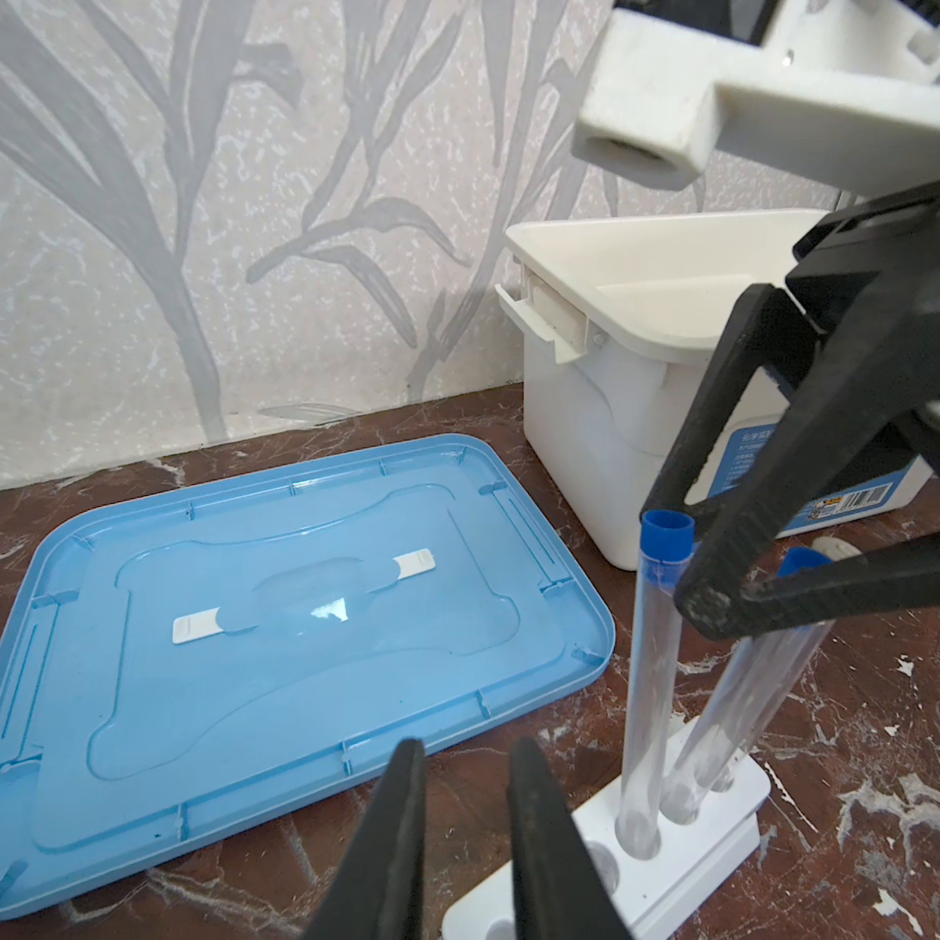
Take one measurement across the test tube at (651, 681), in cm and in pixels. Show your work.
Actual span ≈ 12.7 cm
Endpoints: (633, 857), (669, 510)
Span in pixels = √((669 - 633)² + (857 - 510)²) = 349 px
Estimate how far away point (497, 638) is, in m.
0.323
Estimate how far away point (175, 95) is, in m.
0.385
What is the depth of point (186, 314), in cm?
46.0
